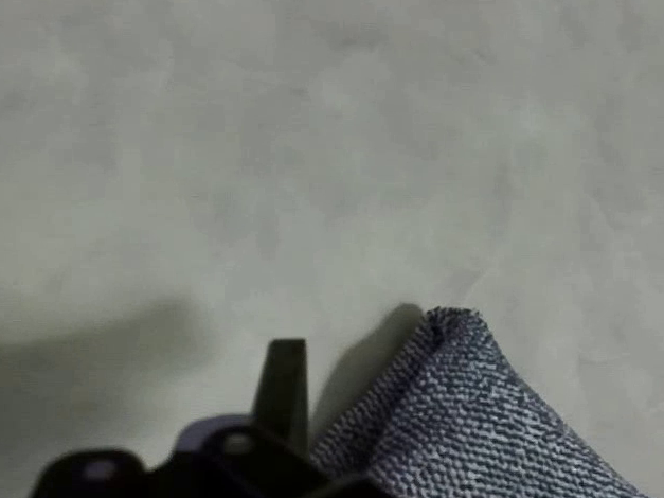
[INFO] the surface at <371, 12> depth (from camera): 34.2 cm.
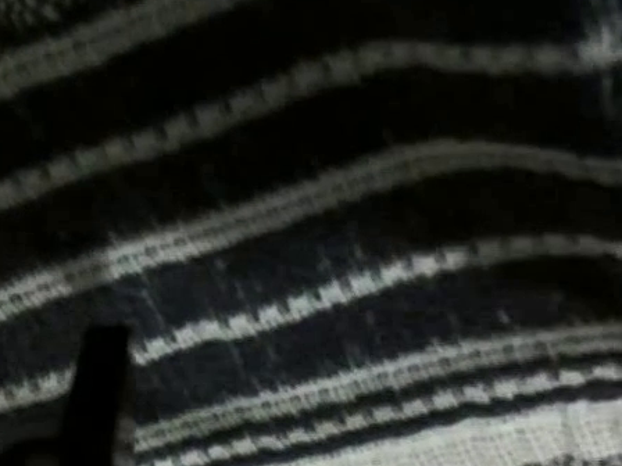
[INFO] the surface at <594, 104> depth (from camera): 15.0 cm.
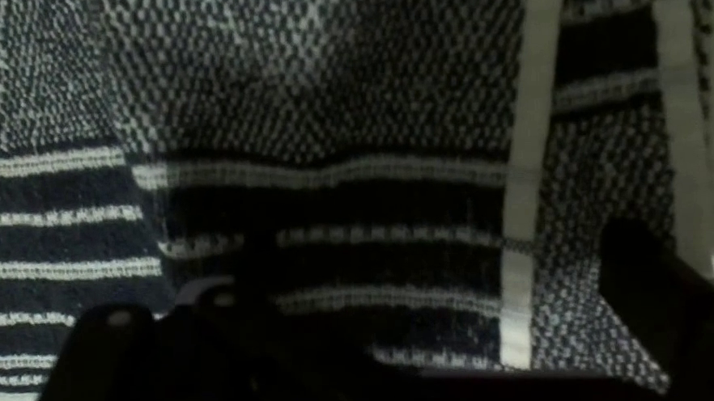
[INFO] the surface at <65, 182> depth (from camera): 19.8 cm.
